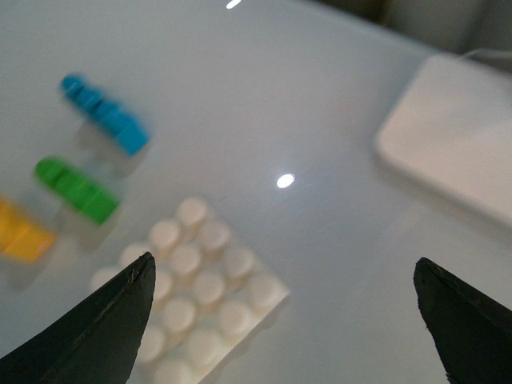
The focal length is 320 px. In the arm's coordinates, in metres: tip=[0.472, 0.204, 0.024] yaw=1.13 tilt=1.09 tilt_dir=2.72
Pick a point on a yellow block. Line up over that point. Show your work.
Yellow block: at (24, 237)
Spot straight below the gripper: (269, 350)
Gap right in the image ~ -0.225 m
Gap up in the image ~ 0.087 m
Image right, in the arm's axes = (cos(yaw), sin(yaw)) = (cos(1.13), sin(1.13)) = (0.427, 0.904)
Image up, in the arm's axes = (-sin(yaw), cos(yaw)) = (-0.904, 0.427)
Move = gap right * image right + gap up * image up = -0.225 * (0.427, 0.904) + 0.087 * (-0.904, 0.427) = (-0.175, -0.166) m
New position = tip + move = (0.472, 0.204) + (-0.175, -0.166) = (0.297, 0.038) m
Distance to move = sqrt((-0.175)**2 + (-0.166)**2) = 0.241 m
Already lined up (within 0.02 m)? 0.241 >= 0.02, so no
